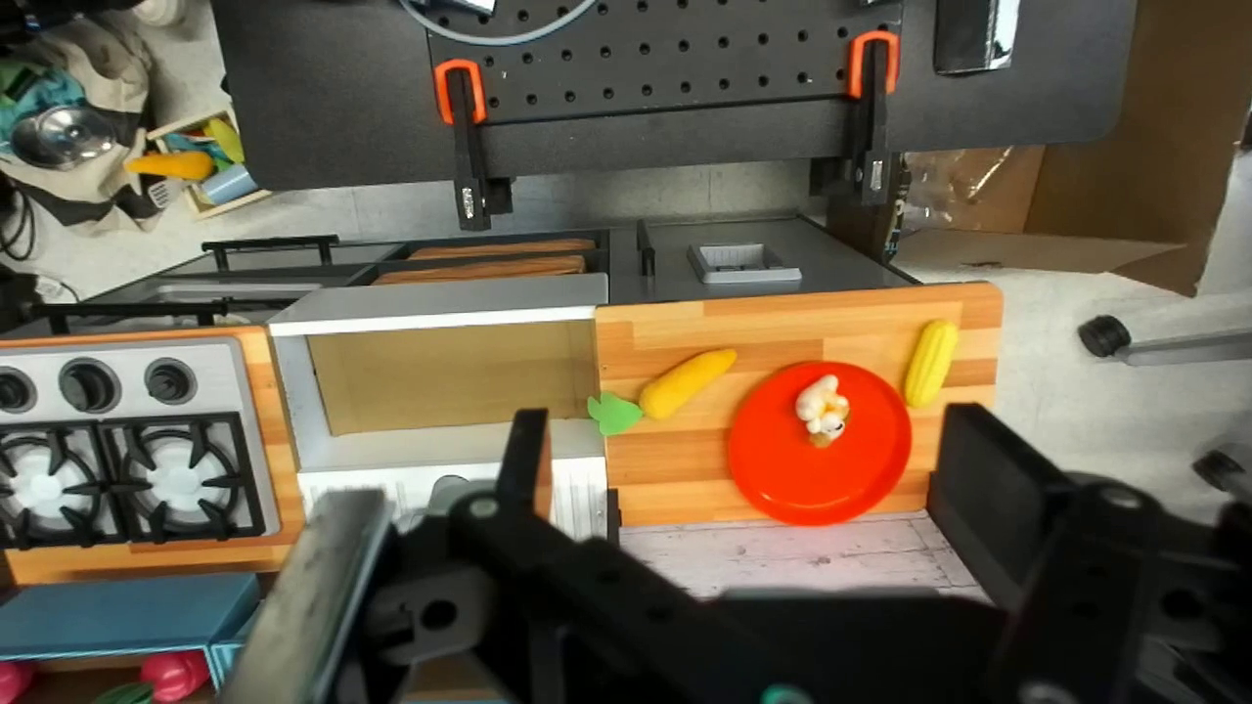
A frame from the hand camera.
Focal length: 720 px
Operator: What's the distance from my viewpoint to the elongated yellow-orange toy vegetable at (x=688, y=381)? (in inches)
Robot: 27.8 inches
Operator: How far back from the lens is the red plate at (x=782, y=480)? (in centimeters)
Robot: 75.5 centimeters
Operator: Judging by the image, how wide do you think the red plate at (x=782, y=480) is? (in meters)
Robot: 0.182 meters
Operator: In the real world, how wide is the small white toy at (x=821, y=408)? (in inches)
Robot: 1.8 inches
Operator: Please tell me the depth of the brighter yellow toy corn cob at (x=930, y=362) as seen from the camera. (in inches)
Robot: 27.0 inches
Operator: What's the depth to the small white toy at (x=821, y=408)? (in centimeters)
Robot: 68.0 centimeters
